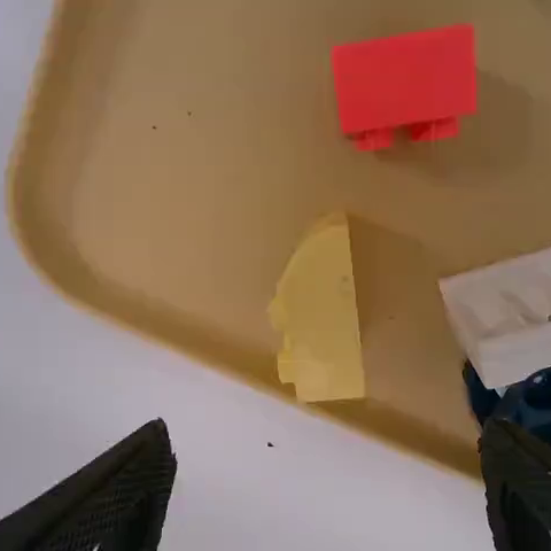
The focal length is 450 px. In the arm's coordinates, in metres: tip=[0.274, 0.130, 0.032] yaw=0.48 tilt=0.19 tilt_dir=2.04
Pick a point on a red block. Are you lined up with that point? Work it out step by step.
Red block: pixel (405, 84)
Spot straight below the gripper: (327, 367)
Error right in the picture ≈ 0.019 m
Error up in the picture ≈ 0.076 m
Picture right, in the arm's axes = (cos(yaw), sin(yaw)) = (cos(0.48), sin(0.48)) = (0.887, 0.462)
Picture up, in the arm's axes = (-sin(yaw), cos(yaw)) = (-0.462, 0.887)
Move = error right * picture right + error up * picture up = 0.019 * (0.887, 0.462) + 0.076 * (-0.462, 0.887) = (-0.018, 0.076) m
New position = tip + move = (0.274, 0.130) + (-0.018, 0.076) = (0.256, 0.206) m
Distance to move = sqrt((-0.018)^2 + 0.076^2) = 0.078 m
Lined up (within 0.02 m)? 0.078 >= 0.02, so no
